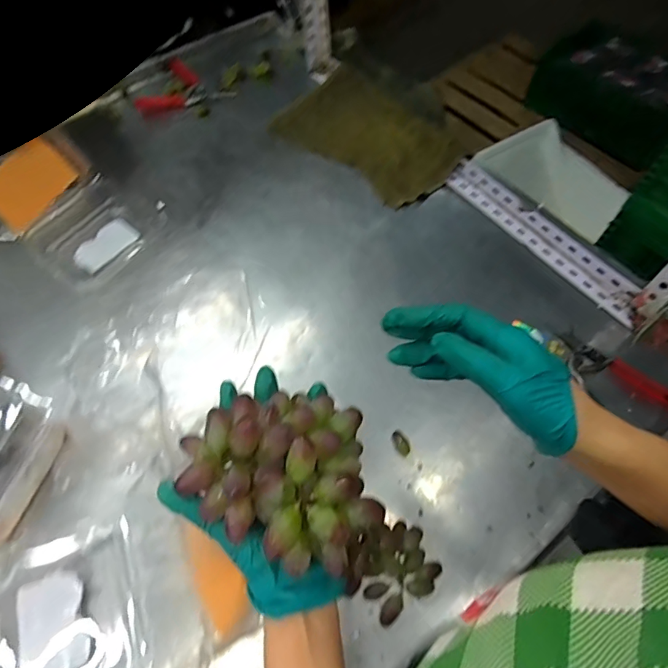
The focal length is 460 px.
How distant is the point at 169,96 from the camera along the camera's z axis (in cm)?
93.8

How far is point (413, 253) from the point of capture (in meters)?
0.714

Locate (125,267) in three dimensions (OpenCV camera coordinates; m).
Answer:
(-0.325, -0.104, 0.711)

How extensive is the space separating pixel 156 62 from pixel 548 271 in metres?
0.884

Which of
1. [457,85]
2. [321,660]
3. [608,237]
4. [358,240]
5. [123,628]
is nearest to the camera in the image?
[321,660]

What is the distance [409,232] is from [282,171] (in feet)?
0.863

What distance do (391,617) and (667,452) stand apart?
329 millimetres

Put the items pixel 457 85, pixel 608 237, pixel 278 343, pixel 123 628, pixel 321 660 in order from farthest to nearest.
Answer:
1. pixel 457 85
2. pixel 608 237
3. pixel 278 343
4. pixel 123 628
5. pixel 321 660

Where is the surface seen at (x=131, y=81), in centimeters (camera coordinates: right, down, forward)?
(-42.4, -52.9, 95.7)

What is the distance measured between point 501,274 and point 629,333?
18.8 centimetres

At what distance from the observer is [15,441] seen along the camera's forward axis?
0.495 m

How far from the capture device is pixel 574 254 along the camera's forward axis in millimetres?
683

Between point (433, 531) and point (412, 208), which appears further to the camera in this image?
point (412, 208)

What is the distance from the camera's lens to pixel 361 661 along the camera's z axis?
18.08 inches

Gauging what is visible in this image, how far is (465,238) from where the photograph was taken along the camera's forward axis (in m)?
0.734

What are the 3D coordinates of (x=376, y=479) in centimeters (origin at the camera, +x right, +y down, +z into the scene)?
(5.1, 17.4, 54.6)

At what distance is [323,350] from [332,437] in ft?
1.126

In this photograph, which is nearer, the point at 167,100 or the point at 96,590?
the point at 96,590

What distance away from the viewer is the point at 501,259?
71.0cm

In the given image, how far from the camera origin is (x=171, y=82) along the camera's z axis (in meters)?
0.947

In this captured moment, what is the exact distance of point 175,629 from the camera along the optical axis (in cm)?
46.7

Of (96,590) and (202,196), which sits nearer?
(96,590)
